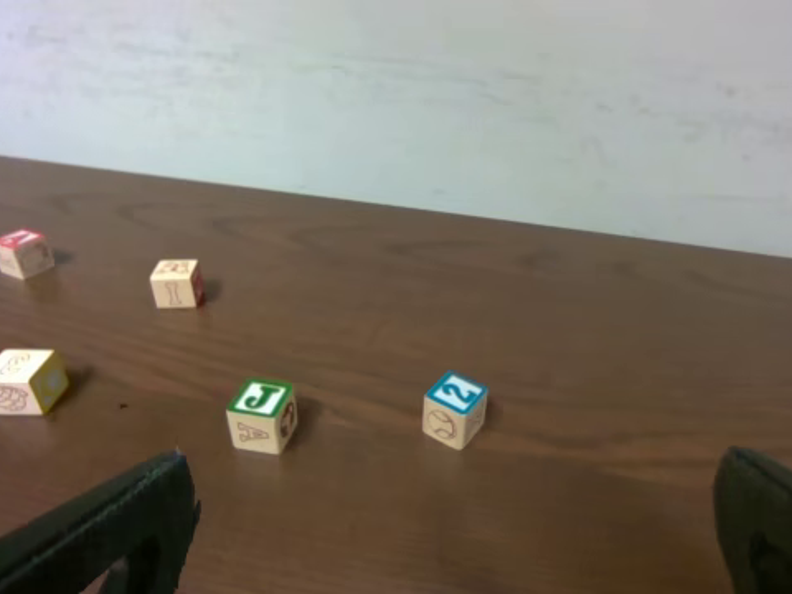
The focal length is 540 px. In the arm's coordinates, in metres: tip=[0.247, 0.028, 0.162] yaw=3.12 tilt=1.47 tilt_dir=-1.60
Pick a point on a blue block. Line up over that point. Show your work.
Blue block: at (456, 403)
Going straight down, the gripper lands: below the image
Gap right in the image ≈ 0.011 m
Gap up in the image ≈ 0.180 m
Image right, in the arm's axes = (cos(yaw), sin(yaw)) = (cos(3.12), sin(3.12)) = (-1.000, 0.022)
Image up, in the arm's axes = (-sin(yaw), cos(yaw)) = (-0.022, -1.000)
Move = gap right * image right + gap up * image up = 0.011 * (-1.000, 0.022) + 0.180 * (-0.022, -1.000) = (-0.015, -0.180) m
Goal = tip + move = (0.247, 0.028) + (-0.015, -0.180) = (0.232, -0.152) m
Length of the move = sqrt((-0.015)^2 + (-0.180)^2) = 0.181 m
Lined up before moving (within 0.02 m)? 0.181 >= 0.02, so no
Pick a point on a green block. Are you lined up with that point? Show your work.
Green block: at (263, 418)
Going straight down, the gripper lands: below the image
Gap right in the image ≈ -0.098 m
Gap up in the image ≈ 0.161 m
Image right, in the arm's axes = (cos(yaw), sin(yaw)) = (cos(3.12), sin(3.12)) = (-1.000, 0.022)
Image up, in the arm's axes = (-sin(yaw), cos(yaw)) = (-0.022, -1.000)
Move = gap right * image right + gap up * image up = -0.098 * (-1.000, 0.022) + 0.161 * (-0.022, -1.000) = (0.094, -0.163) m
Goal = tip + move = (0.247, 0.028) + (0.094, -0.163) = (0.341, -0.135) m
Length of the move = sqrt(0.094^2 + (-0.163)^2) = 0.188 m
Lined up (within 0.02 m)? 0.188 >= 0.02, so no
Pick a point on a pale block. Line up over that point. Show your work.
Pale block: at (22, 380)
Going straight down, the gripper lands: below the image
Gap right in the image ≈ -0.245 m
Gap up in the image ≈ 0.179 m
Image right, in the arm's axes = (cos(yaw), sin(yaw)) = (cos(3.12), sin(3.12)) = (-1.000, 0.022)
Image up, in the arm's axes = (-sin(yaw), cos(yaw)) = (-0.022, -1.000)
Move = gap right * image right + gap up * image up = -0.245 * (-1.000, 0.022) + 0.179 * (-0.022, -1.000) = (0.241, -0.184) m
Goal = tip + move = (0.247, 0.028) + (0.241, -0.184) = (0.488, -0.156) m
Length of the move = sqrt(0.241^2 + (-0.184)^2) = 0.303 m
Lined up before moving (within 0.02 m)? 0.303 >= 0.02, so no
